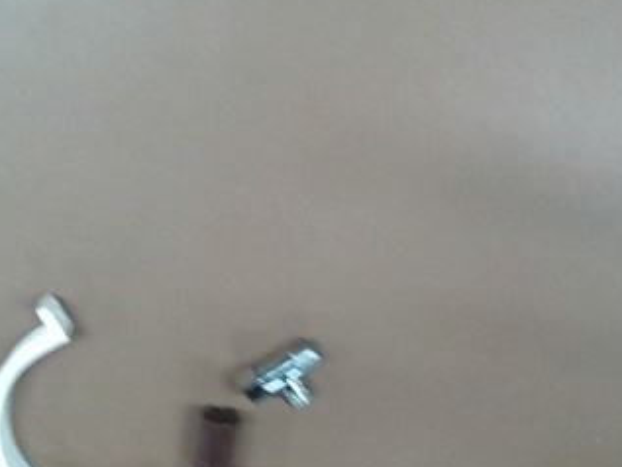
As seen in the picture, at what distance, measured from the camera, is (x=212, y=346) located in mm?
551

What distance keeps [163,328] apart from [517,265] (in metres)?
0.260

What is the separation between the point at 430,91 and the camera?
522 millimetres

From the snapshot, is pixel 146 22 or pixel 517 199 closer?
pixel 146 22

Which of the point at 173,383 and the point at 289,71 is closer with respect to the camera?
the point at 289,71

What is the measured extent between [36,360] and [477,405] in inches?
12.82

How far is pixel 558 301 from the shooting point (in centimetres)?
56.2

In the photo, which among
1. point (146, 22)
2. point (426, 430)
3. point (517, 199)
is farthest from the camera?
point (426, 430)

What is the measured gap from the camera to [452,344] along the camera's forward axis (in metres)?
0.563

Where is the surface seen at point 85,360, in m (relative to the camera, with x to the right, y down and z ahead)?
(-0.159, 0.090, 0.548)

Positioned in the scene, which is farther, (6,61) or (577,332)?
(577,332)

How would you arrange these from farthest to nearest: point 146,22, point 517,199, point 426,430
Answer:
point 426,430 > point 517,199 > point 146,22

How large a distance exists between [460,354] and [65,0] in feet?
1.193

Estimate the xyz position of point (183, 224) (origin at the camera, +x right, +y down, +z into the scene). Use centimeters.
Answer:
(-8.7, -0.6, 53.2)

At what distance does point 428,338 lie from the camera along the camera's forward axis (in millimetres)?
561

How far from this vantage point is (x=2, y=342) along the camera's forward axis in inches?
21.29

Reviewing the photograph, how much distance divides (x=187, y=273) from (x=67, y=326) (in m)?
0.089

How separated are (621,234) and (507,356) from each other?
0.125 meters

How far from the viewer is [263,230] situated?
1.758 feet

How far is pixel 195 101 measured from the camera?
1.688 feet

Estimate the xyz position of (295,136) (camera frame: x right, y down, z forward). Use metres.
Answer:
(-0.010, -0.066, 0.523)

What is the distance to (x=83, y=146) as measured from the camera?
1.694 feet

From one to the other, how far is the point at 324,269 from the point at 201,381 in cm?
12.2
